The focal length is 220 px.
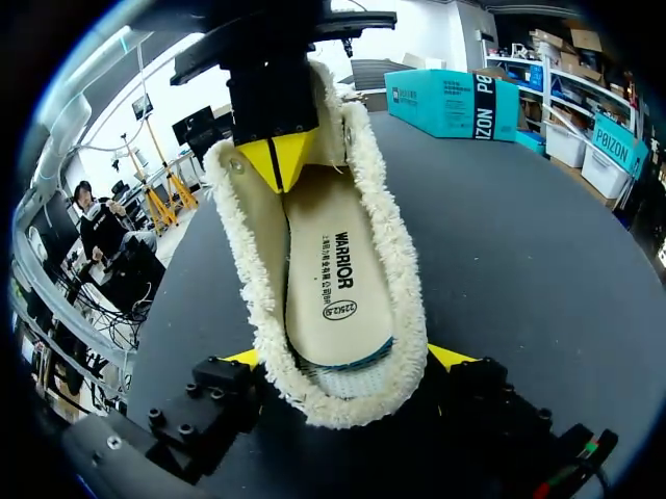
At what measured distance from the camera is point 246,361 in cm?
7.8

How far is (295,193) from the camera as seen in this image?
151 millimetres

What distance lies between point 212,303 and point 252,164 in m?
0.115

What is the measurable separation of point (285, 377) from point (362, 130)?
0.114 metres

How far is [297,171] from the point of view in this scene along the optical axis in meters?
0.112

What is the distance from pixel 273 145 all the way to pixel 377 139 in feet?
1.104

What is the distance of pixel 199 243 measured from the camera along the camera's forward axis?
0.223 meters

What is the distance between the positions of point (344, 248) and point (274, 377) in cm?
7.6

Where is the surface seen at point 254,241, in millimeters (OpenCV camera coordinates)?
(-42, -11, 93)

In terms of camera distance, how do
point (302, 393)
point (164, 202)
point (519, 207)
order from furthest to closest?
point (164, 202), point (519, 207), point (302, 393)

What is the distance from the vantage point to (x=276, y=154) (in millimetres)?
107

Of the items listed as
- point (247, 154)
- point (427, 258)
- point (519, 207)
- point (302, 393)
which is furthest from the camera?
point (519, 207)

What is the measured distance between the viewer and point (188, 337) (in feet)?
0.438

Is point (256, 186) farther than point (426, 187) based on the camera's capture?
No

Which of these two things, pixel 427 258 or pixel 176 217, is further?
pixel 176 217

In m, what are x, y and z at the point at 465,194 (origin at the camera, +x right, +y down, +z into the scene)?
(0.127, -0.075, 0.202)

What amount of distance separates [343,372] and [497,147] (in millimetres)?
472

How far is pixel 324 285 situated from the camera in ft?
0.367

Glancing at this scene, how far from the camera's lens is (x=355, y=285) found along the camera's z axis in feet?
0.355

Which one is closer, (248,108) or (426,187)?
(248,108)

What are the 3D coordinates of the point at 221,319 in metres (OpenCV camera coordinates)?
(-0.095, 0.041, 0.142)

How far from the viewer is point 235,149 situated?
0.327 ft

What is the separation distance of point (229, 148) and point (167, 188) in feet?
10.901
